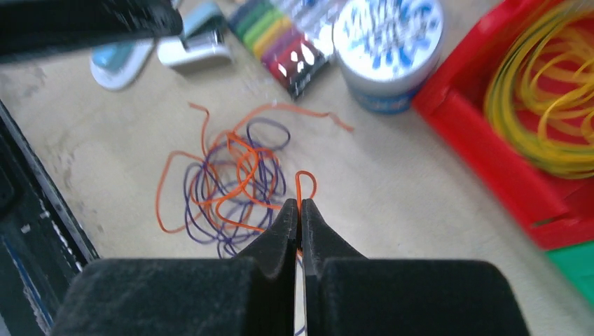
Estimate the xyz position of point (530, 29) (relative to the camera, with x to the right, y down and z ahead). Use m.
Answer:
(0.138, -0.087, 0.182)

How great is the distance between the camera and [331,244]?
0.088 m

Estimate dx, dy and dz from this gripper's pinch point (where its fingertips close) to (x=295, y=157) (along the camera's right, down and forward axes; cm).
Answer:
(-0.4, -2.8, 10.3)

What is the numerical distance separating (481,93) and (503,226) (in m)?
0.092

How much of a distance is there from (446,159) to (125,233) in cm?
29.5

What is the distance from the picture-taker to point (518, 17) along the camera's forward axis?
0.154 m

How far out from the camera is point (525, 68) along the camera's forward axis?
19.5cm

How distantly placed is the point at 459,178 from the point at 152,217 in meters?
0.268

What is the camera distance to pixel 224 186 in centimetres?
26.8

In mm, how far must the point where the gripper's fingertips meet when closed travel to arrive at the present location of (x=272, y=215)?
108

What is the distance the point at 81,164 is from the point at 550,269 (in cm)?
42.0

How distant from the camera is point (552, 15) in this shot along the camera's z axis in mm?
181

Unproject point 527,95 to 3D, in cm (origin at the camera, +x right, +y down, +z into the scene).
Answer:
(14.5, -5.0, 19.5)

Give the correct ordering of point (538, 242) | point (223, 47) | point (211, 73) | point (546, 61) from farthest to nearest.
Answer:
point (211, 73) → point (223, 47) → point (546, 61) → point (538, 242)

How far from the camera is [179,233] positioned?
277mm

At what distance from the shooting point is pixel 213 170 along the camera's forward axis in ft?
0.888

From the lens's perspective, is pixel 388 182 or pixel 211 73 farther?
pixel 211 73

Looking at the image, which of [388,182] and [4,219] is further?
[4,219]

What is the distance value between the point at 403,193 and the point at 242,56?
7.24 inches

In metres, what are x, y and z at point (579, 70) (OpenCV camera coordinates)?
(0.169, -0.063, 0.184)

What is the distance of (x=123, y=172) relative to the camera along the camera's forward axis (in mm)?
301

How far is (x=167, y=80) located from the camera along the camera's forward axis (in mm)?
295

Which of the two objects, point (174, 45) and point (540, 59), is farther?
point (174, 45)

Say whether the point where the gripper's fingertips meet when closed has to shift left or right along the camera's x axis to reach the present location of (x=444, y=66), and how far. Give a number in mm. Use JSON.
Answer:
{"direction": "right", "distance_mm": 83}

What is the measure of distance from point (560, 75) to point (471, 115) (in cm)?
7.0

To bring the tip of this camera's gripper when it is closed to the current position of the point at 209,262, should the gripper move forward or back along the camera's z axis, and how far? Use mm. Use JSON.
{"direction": "back", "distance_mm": 116}

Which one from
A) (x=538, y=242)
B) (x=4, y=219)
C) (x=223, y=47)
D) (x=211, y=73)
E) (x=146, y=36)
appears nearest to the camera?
(x=146, y=36)
